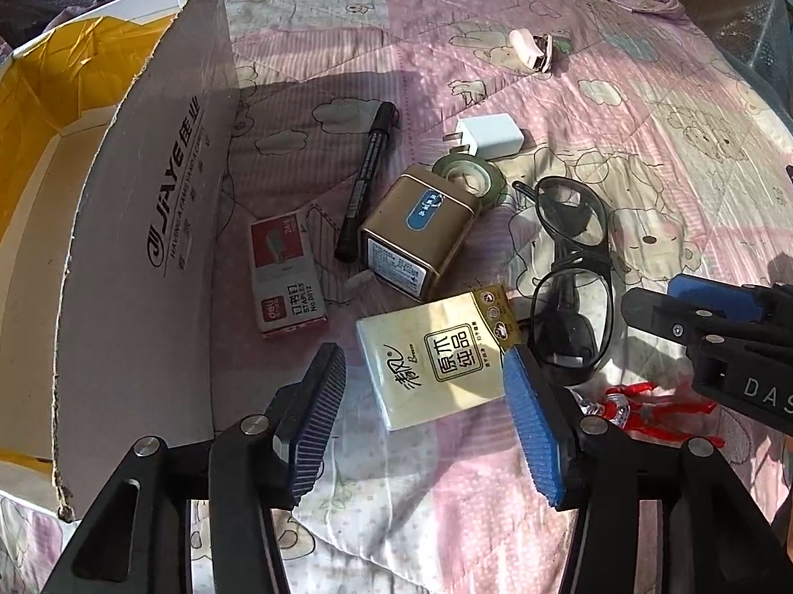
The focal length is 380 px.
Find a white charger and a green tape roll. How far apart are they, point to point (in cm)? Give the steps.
White charger: pixel (490, 136), depth ~ 26.7 cm
Green tape roll: pixel (477, 175), depth ~ 26.6 cm
Difference across the image ~ 3.2 cm
Depth difference = 26.7 - 26.6 = 0.1 cm
Distance = sqrt(difference across the image**2 + depth difference**2) = sqrt(3.2**2 + 0.1**2) = 3.2 cm
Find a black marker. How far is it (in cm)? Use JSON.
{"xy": [346, 251], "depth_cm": 21.9}
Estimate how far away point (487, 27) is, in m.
0.386
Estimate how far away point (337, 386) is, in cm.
10.7
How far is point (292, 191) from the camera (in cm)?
24.4
